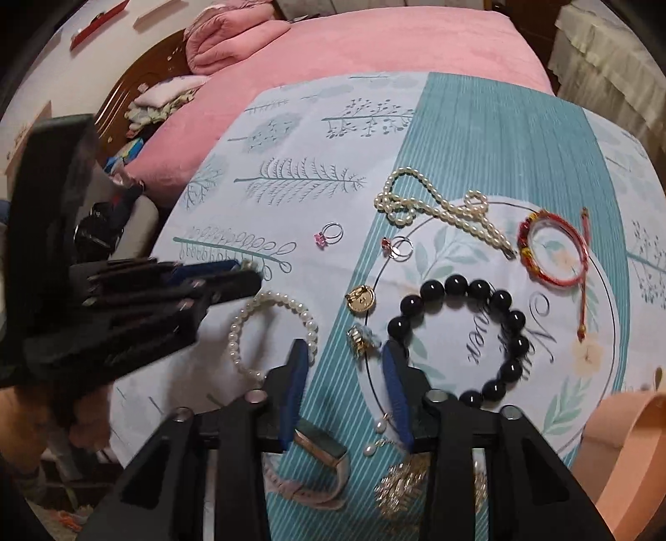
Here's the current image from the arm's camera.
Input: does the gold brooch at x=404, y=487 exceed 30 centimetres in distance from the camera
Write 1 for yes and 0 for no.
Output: 0
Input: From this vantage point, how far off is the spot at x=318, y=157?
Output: 23.4 centimetres.
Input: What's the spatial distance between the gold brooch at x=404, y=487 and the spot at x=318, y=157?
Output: 28.3 centimetres.
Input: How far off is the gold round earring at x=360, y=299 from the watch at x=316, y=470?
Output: 12.5 centimetres.
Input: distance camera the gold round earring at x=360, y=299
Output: 16.9 centimetres.
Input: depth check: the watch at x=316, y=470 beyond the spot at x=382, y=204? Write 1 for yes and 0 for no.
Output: 0
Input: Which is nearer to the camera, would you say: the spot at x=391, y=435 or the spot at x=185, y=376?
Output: The spot at x=391, y=435.
